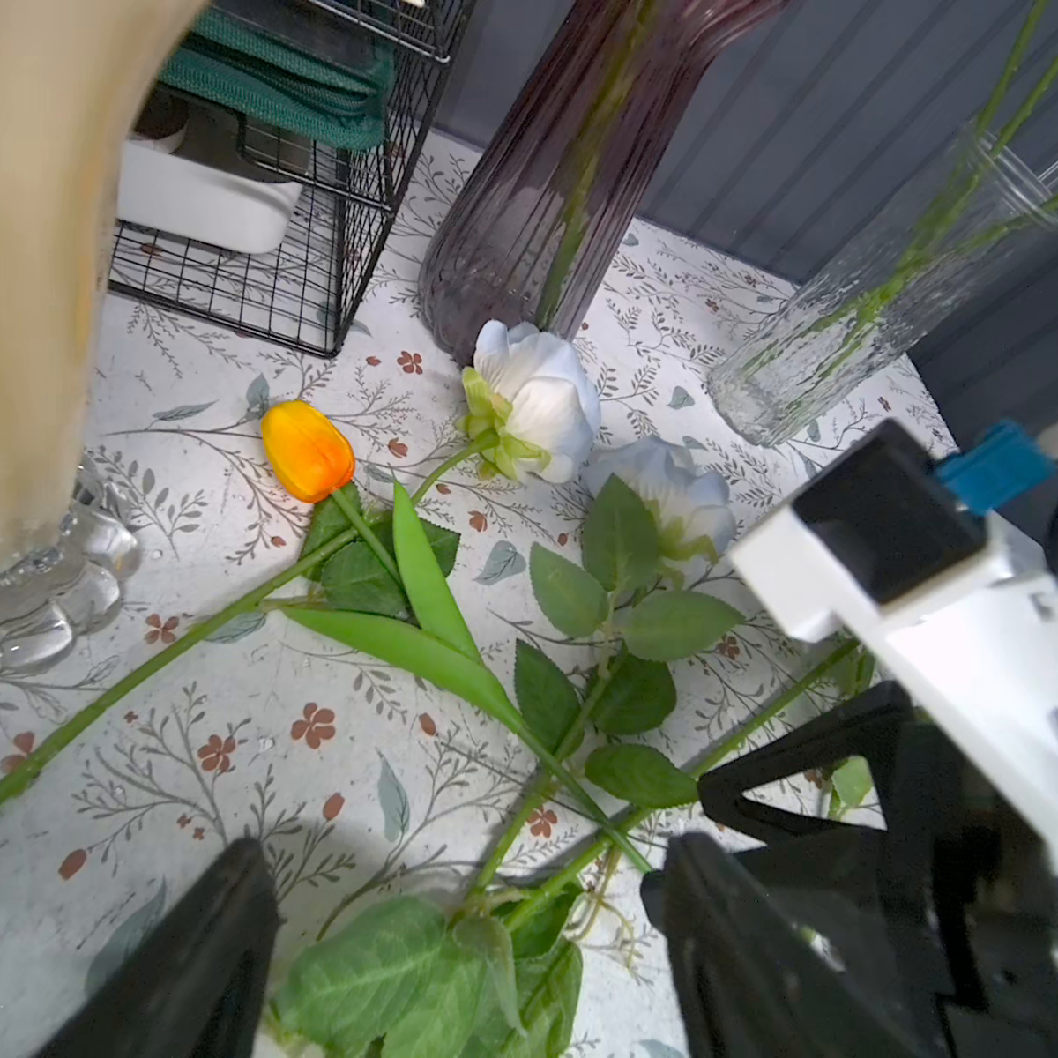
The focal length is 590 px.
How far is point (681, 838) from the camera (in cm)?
9.0
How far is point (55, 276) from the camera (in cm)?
9.5
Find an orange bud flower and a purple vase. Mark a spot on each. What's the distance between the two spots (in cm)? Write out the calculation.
Orange bud flower: at (308, 450), depth ≈ 25.5 cm
Purple vase: at (543, 211), depth ≈ 29.7 cm
Gap in the image plane ≈ 15.9 cm
Depth gap = 29.7 - 25.5 = 4.2 cm
Distance = √(gap in the image plane² + depth gap²) = √(15.9² + 4.2²) = 16.4 cm
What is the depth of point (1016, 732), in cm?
12.9
